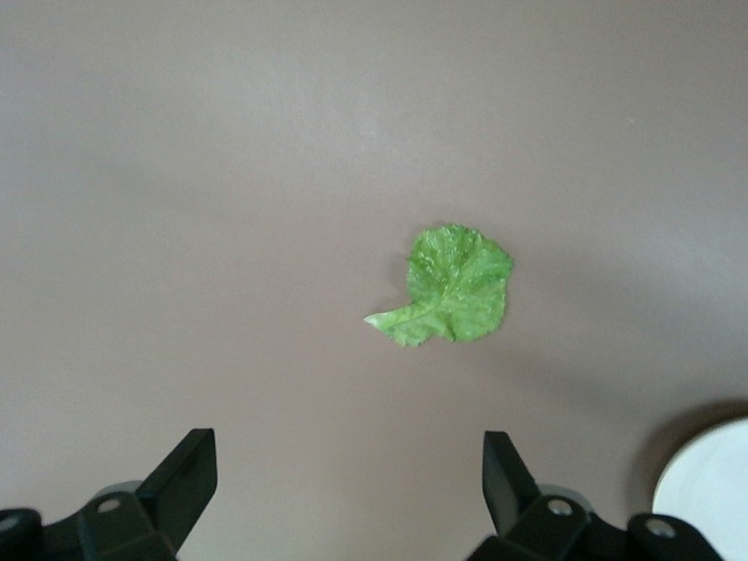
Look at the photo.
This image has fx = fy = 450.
Q: In the picture from the camera on the wrist, what's the up/down difference between the leaf @ x=458, y=269 and the gripper's direction line? [cm] Answer in JSON. Positive means down.
A: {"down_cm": -5.1}
Q: How far must the end effector move forward until its tips are level with the leaf @ x=458, y=269? [cm] Answer in JSON.
A: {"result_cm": 33.4}
